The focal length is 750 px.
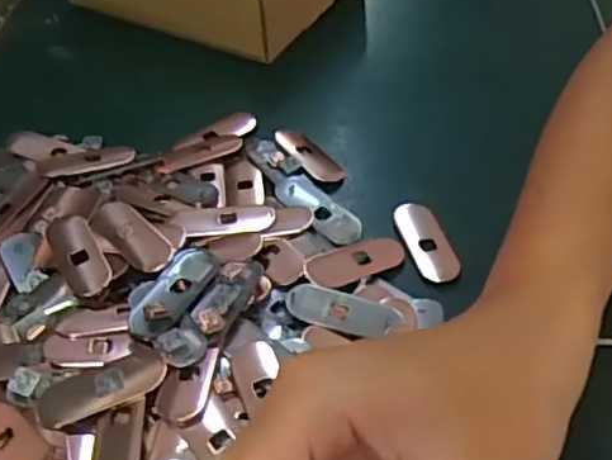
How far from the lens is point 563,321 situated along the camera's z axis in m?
0.221

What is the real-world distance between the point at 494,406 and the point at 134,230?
0.657 feet

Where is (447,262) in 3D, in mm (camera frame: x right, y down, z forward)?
(64, 15, 337)

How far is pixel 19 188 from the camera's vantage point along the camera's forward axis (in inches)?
14.81

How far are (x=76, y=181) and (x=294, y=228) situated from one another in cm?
11.8

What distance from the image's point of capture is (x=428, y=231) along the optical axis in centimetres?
35.0

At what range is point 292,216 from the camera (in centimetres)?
35.3

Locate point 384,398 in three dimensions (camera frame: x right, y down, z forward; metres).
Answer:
(0.020, 0.042, 0.188)

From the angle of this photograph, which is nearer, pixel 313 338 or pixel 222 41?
pixel 313 338

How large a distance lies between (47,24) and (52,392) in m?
0.307

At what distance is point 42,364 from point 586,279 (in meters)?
0.205

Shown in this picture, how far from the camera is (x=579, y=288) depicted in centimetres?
23.4

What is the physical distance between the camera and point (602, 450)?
273mm

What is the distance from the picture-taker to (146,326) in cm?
29.9

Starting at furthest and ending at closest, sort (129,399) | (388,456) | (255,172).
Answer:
1. (255,172)
2. (129,399)
3. (388,456)

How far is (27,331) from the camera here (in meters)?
0.316

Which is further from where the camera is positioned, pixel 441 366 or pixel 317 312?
pixel 317 312

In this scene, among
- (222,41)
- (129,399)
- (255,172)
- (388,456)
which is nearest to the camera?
(388,456)

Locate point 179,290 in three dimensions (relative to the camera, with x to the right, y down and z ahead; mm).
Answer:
(-53, 26, 315)

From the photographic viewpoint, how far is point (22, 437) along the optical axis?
0.904ft

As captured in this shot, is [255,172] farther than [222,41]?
No

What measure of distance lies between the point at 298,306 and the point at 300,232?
0.145 feet

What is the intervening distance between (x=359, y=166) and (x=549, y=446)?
222 mm
